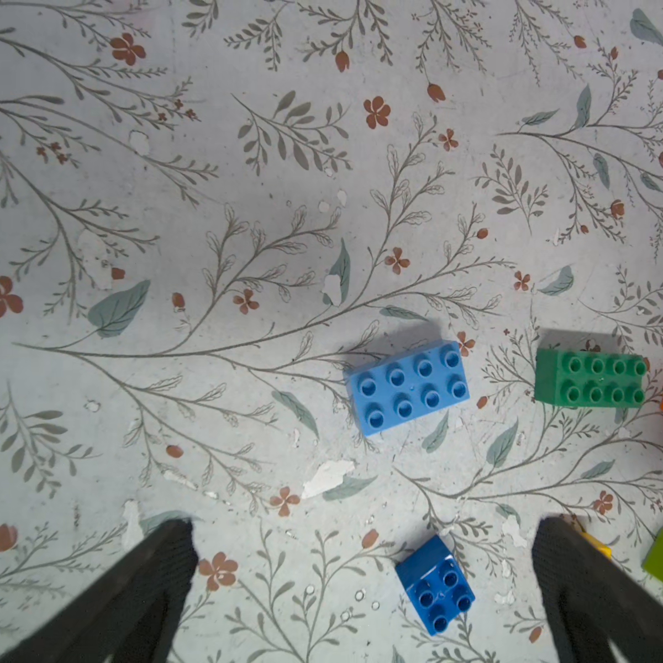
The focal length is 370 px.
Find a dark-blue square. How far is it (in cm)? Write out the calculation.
Position in the image: (435, 586)
Opposite edges: (410, 600), (462, 570)
Span in pixels = √((462 - 410)² + (600 - 570)²) = 60 px
True span ≈ 3.2 cm
Depth = focal length · true span / span in pixels = 370 · 3.2 / 60 = 19.7 cm
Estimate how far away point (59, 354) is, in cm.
17.9
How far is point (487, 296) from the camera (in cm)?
22.8
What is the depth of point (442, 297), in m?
0.222
